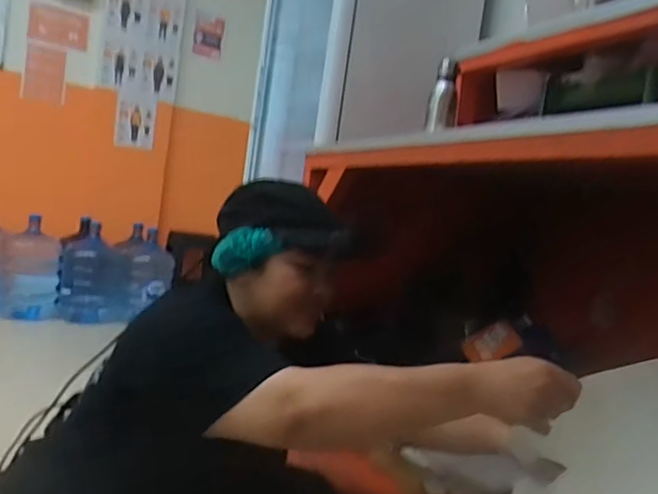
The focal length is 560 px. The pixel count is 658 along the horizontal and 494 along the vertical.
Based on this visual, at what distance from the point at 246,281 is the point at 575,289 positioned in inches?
29.46

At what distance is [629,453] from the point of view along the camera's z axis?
2.165ft

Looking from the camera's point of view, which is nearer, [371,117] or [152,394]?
[152,394]

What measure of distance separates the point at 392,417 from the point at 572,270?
28.39 inches

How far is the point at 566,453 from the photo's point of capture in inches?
28.39

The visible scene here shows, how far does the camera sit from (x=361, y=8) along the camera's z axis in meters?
1.45

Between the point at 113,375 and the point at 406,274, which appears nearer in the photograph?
the point at 113,375

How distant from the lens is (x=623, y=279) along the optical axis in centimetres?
107.0

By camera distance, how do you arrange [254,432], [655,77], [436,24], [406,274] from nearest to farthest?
[254,432]
[655,77]
[436,24]
[406,274]

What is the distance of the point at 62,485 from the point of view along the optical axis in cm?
84.1

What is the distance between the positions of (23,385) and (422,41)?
1.37m

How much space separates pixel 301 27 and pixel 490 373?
1.51 metres

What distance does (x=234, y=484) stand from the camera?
3.051 feet

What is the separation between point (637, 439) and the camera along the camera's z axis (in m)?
0.65

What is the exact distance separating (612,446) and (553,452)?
79 mm

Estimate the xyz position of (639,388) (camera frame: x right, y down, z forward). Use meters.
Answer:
(0.350, 0.159, 0.635)

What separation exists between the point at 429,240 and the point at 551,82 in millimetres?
448

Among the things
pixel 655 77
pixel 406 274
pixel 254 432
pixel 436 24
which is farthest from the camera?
pixel 406 274

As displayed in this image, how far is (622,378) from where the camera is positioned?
650 millimetres

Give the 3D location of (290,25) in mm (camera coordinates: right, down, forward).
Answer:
(-127, -725, 1851)

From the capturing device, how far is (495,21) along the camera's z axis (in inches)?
58.64

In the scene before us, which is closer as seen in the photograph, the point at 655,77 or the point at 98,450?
the point at 98,450

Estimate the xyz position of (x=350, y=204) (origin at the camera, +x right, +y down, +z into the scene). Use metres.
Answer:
(0.055, -0.106, 1.409)
